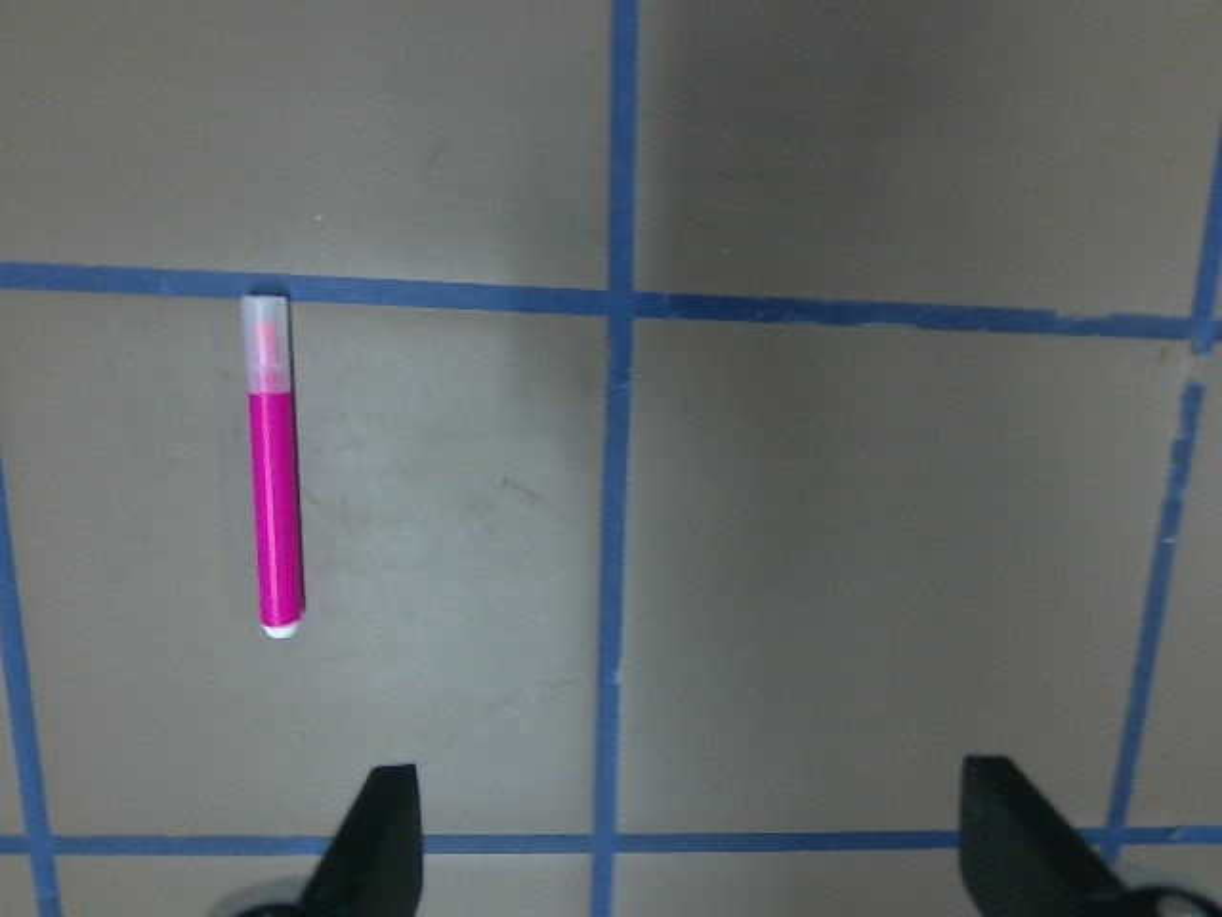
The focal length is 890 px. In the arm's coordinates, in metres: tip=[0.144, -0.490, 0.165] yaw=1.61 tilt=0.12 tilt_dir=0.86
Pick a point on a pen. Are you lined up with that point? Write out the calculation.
Pen: pixel (275, 469)
Where the gripper would land: (609, 516)
Offset right in the picture: about -0.126 m
Offset up in the picture: about 0.025 m
Picture right, in the arm's axes = (cos(yaw), sin(yaw)) = (cos(1.61), sin(1.61)) = (-0.039, 0.999)
Picture up, in the arm's axes = (-sin(yaw), cos(yaw)) = (-0.999, -0.039)
Move = offset right * picture right + offset up * picture up = -0.126 * (-0.039, 0.999) + 0.025 * (-0.999, -0.039) = (-0.020, -0.127) m
Target = tip + move = (0.144, -0.490) + (-0.020, -0.127) = (0.124, -0.617) m
Length of the move = sqrt((-0.020)^2 + (-0.127)^2) = 0.129 m
Lined up (within 0.02 m)? 0.129 >= 0.02, so no
